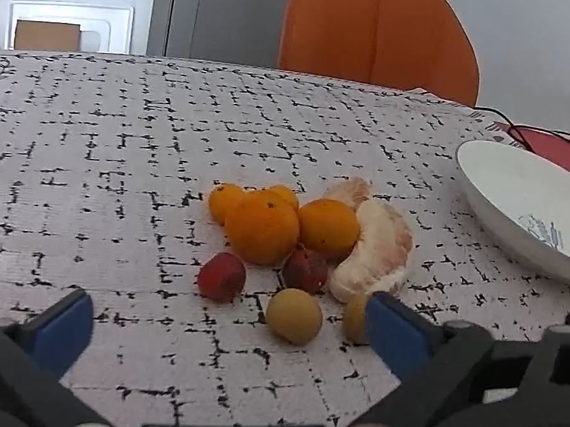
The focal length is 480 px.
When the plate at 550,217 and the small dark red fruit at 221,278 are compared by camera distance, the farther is the plate.
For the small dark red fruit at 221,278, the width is 0.023 m.
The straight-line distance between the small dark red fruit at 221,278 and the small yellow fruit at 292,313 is 0.039 m.
